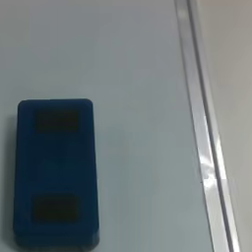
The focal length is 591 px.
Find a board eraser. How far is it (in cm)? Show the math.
Position in the image: (57, 176)
Edges: (15, 175), (97, 175)
Size in the image = 97 - 15 = 82 px
Real size ~ 5.3 cm
Distance = focal length * real size / size in the image = 591 * 5.3 / 82 = 38.2 cm
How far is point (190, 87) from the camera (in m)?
0.468
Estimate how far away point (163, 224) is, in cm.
40.1
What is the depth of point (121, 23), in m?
0.506
